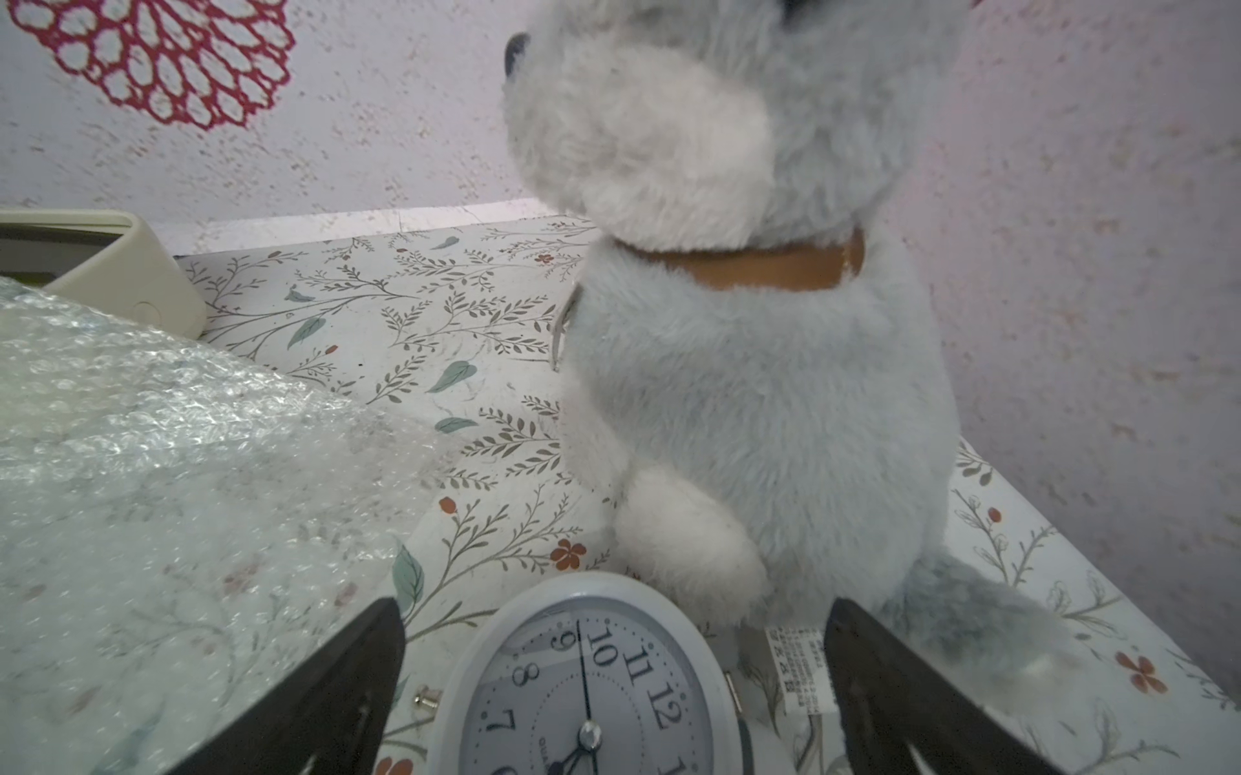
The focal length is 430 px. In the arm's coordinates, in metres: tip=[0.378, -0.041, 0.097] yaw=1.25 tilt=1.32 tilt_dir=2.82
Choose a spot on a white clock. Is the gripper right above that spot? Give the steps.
White clock: pixel (591, 690)
Where the gripper would land: (617, 698)
Offset right in the picture ~ -0.008 m
Offset up in the picture ~ 0.002 m
Picture right, in the arm's axes = (cos(yaw), sin(yaw)) = (cos(1.25), sin(1.25)) = (0.315, 0.949)
Picture up, in the arm's axes = (-sin(yaw), cos(yaw)) = (-0.949, 0.315)
Move = offset right * picture right + offset up * picture up = -0.008 * (0.315, 0.949) + 0.002 * (-0.949, 0.315) = (-0.004, -0.007) m
Goal = tip + move = (0.378, -0.041) + (-0.004, -0.007) = (0.374, -0.048) m
Length of the move = sqrt((-0.004)**2 + (-0.007)**2) = 0.008 m
Lined up (within 0.02 m)? 0.008 < 0.02, so yes
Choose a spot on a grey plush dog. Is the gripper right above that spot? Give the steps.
Grey plush dog: pixel (739, 401)
Where the gripper would land: (617, 698)
Offset right in the picture ~ 0.033 m
Offset up in the picture ~ 0.049 m
Picture right, in the arm's axes = (cos(yaw), sin(yaw)) = (cos(1.25), sin(1.25)) = (0.315, 0.949)
Picture up, in the arm's axes = (-sin(yaw), cos(yaw)) = (-0.949, 0.315)
Move = offset right * picture right + offset up * picture up = 0.033 * (0.315, 0.949) + 0.049 * (-0.949, 0.315) = (-0.036, 0.047) m
Goal = tip + move = (0.378, -0.041) + (-0.036, 0.047) = (0.342, 0.006) m
Length of the move = sqrt((-0.036)**2 + 0.047**2) = 0.059 m
Lined up (within 0.02 m)? 0.059 >= 0.02, so no
